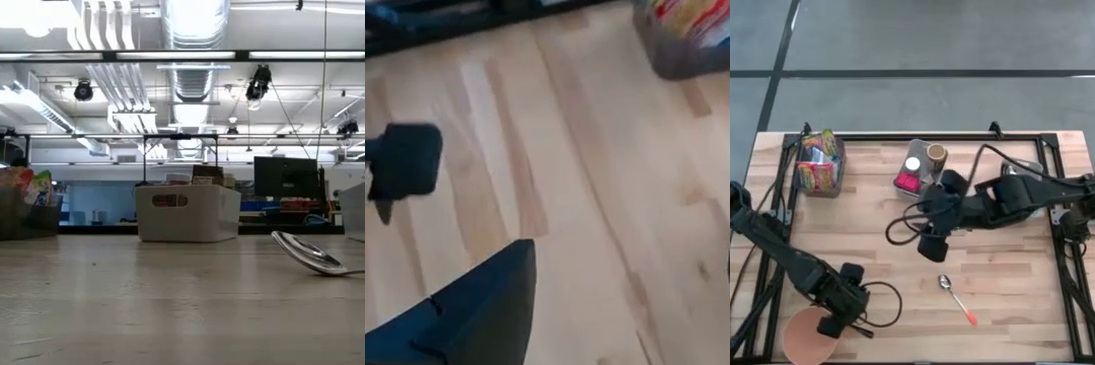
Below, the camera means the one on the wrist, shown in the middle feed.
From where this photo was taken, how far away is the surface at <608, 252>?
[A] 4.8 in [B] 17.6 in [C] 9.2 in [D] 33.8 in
B
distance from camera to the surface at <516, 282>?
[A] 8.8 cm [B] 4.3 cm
A
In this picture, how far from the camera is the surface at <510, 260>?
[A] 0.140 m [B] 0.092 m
B
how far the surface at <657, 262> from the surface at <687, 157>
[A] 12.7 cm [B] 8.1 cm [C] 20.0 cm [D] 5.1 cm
A
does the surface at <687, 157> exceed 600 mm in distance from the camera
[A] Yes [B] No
B
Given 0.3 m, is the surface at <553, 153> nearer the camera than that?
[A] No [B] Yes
A
